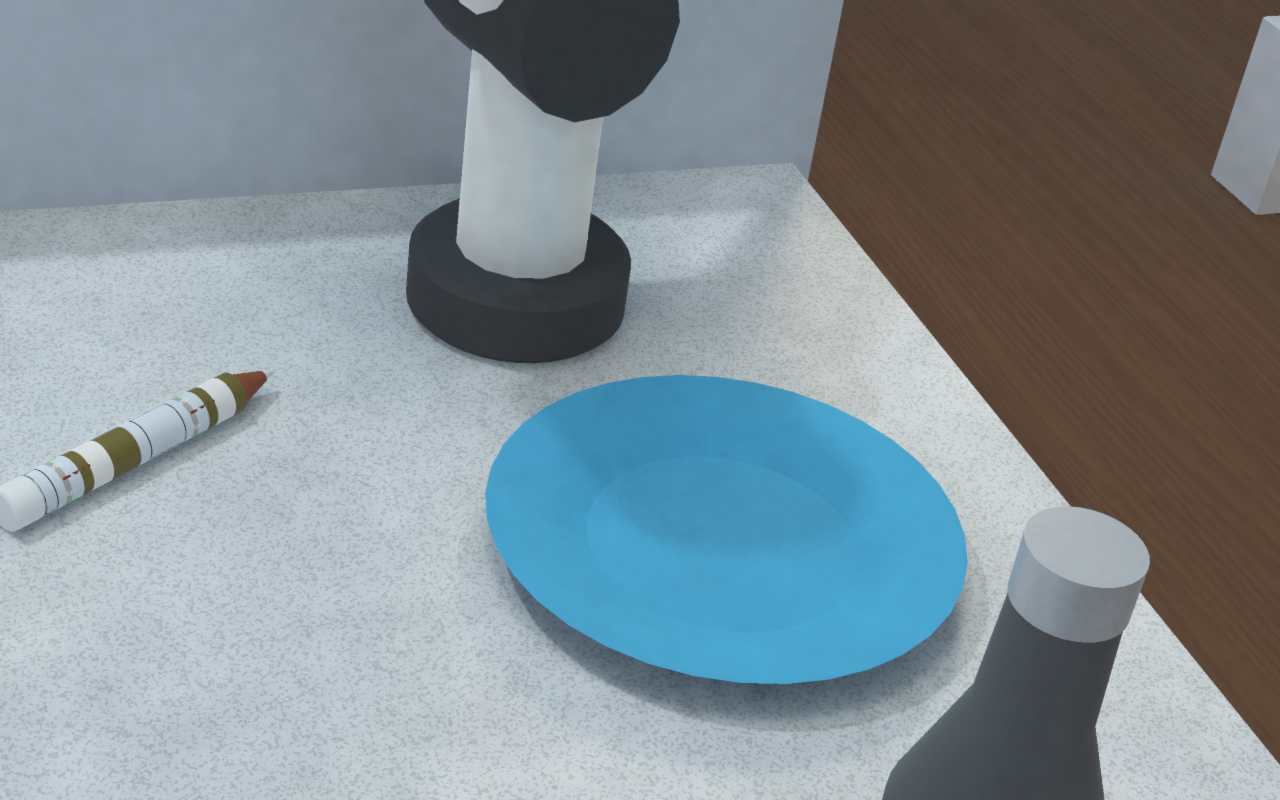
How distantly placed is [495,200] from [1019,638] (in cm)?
46.5

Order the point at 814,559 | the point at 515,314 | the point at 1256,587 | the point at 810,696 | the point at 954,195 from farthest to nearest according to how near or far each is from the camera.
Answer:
the point at 954,195 > the point at 1256,587 > the point at 515,314 > the point at 814,559 > the point at 810,696

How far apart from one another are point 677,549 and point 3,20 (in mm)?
402

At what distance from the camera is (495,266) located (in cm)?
89.8

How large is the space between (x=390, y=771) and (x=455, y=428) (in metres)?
0.207

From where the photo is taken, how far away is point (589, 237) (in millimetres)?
937

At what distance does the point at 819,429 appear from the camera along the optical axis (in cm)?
86.7

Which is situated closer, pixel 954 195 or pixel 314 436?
pixel 314 436

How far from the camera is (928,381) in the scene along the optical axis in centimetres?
93.6

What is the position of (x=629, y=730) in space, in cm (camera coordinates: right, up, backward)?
(-0.4, -12.2, -71.9)

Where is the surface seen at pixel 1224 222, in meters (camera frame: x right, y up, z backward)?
(0.871, 0.264, -2.905)

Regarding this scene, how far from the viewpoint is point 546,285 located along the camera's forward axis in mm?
897

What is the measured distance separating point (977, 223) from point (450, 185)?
73.72 inches

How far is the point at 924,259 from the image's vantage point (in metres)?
2.701

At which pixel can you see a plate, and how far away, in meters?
[726,529], 0.816 meters

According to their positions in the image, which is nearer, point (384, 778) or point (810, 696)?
point (384, 778)

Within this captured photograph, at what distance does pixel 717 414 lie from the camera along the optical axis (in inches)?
34.26

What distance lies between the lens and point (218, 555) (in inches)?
30.28
